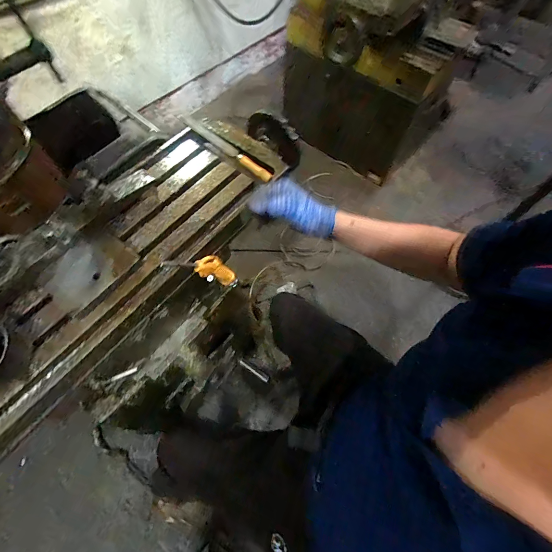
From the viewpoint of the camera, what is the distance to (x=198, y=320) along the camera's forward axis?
2.123 ft

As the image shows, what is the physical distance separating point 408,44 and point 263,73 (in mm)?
1184

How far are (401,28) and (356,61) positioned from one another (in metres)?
0.205

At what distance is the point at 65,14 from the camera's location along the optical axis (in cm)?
123.0

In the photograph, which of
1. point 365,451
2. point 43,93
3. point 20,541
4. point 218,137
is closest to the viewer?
point 365,451

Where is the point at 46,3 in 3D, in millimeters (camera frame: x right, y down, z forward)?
(-870, -1034, 1177)

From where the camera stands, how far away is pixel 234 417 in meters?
1.199

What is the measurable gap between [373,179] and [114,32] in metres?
1.478

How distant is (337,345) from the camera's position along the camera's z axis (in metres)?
0.638

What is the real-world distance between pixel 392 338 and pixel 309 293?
477 millimetres

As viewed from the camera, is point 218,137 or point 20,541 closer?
point 218,137

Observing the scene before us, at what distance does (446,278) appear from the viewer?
466mm

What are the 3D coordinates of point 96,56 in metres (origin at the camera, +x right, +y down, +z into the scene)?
(-0.830, -1.017, 1.440)

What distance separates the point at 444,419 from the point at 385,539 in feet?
0.774

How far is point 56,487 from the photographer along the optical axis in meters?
1.103

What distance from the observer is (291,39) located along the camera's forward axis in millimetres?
1439

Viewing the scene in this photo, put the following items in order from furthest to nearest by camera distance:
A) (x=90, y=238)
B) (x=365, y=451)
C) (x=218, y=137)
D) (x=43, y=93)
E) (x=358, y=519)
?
1. (x=43, y=93)
2. (x=218, y=137)
3. (x=90, y=238)
4. (x=365, y=451)
5. (x=358, y=519)

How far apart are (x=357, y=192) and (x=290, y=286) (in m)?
0.909

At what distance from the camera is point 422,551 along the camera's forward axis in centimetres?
32.6

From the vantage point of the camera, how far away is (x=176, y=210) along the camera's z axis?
1.902ft

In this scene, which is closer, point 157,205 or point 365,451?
point 365,451

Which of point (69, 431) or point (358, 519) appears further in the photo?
point (69, 431)

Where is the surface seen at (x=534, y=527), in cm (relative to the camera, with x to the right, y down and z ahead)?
(13.0, 12.6, 15.6)
